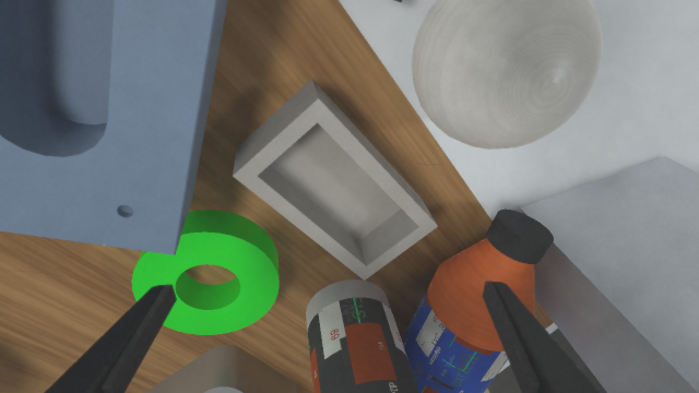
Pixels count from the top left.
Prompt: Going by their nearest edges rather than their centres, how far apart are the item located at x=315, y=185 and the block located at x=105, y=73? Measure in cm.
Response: 1.5cm

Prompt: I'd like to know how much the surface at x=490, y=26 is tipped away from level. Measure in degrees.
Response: 50°

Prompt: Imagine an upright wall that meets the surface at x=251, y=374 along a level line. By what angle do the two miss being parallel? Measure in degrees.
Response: 0°

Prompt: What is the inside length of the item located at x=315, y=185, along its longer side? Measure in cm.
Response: 7.5cm

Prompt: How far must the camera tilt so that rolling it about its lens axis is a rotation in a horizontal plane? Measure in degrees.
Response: 34°

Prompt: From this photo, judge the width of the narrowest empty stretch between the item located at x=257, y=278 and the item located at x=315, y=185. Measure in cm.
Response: 2.6cm

